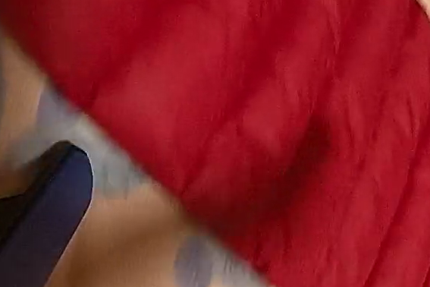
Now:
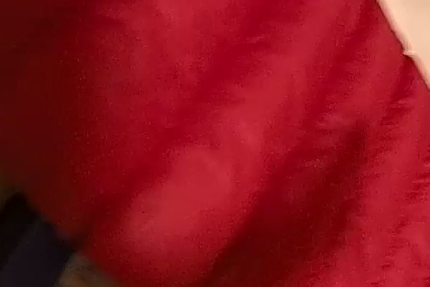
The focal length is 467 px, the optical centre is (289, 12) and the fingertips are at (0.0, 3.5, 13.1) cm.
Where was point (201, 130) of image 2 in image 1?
out of view
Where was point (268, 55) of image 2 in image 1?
out of view
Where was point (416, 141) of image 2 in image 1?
[392, 20]
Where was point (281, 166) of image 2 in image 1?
[268, 32]
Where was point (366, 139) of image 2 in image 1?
[345, 14]
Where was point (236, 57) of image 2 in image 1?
out of view
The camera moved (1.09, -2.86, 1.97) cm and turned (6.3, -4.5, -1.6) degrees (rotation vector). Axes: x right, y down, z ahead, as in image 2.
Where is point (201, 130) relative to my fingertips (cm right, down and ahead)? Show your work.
Match in image 1: out of view, so can't triangulate
Depth by eye ≈ 11.8 cm
Right of the camera = (x - centre x) × depth / focal length = (201 - 289) × 11.8 / 467 = -2.2 cm
Down from the camera = (y - centre y) × depth / focal length = (130 - 12) × 11.8 / 467 = 3.0 cm
Offset = (right, down, depth) - fingertips = (-2.2, 3.0, 11.8) - (0.0, 3.5, 13.1) = (-2.2, -0.5, -1.3) cm
If I closed now, would that point be between the fingertips? maybe
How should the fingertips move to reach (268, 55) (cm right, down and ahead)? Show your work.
Match in image 1: out of view, so can't triangulate
Depth by eye ≈ 14.5 cm
Right of the camera = (x - centre x) × depth / focal length = (268 - 289) × 14.5 / 467 = -0.7 cm
Down from the camera = (y - centre y) × depth / focal length = (55 - 12) × 14.5 / 467 = 1.3 cm
Offset = (right, down, depth) - fingertips = (-0.7, 1.3, 14.5) - (0.0, 3.5, 13.1) = (-0.7, -2.2, 1.4) cm
If I closed now, would that point be between the fingertips? no
